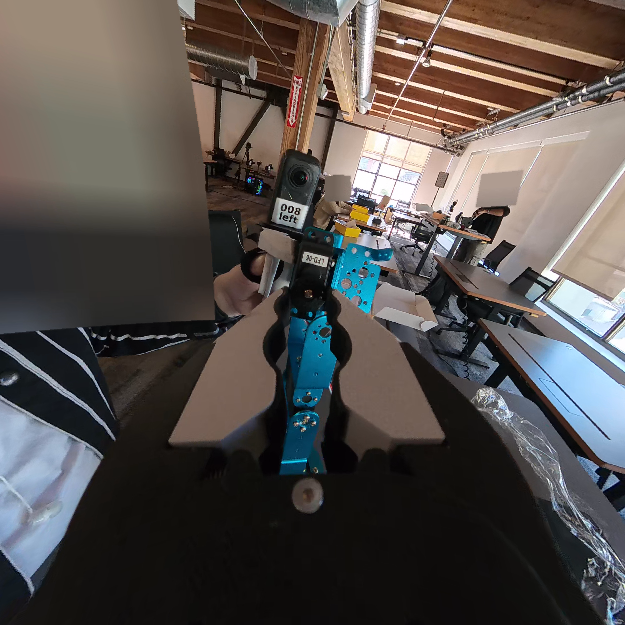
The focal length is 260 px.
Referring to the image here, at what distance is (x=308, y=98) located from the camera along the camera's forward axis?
113.91 inches

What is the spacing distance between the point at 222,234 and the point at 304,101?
2168 mm

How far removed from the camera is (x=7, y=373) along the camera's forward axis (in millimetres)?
250

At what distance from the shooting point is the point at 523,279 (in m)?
2.864

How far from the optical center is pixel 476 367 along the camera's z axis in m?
2.787

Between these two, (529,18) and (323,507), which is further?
(529,18)

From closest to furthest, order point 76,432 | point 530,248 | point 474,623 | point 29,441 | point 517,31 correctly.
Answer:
point 474,623, point 29,441, point 76,432, point 517,31, point 530,248

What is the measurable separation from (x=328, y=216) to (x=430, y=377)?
4063mm

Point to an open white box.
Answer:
(406, 307)

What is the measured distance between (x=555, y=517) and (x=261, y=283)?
56.7 centimetres

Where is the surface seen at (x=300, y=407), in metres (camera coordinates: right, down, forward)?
(-0.010, 0.074, 0.206)

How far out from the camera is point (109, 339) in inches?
15.25

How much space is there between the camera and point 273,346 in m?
0.099

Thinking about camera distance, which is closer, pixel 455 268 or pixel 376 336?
pixel 376 336

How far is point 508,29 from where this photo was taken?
117.09 inches

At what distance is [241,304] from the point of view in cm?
31.6

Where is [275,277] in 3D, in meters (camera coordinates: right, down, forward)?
(-0.033, -0.032, 0.235)

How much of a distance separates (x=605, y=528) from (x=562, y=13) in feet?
16.060

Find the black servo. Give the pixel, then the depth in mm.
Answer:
[312, 270], 154 mm
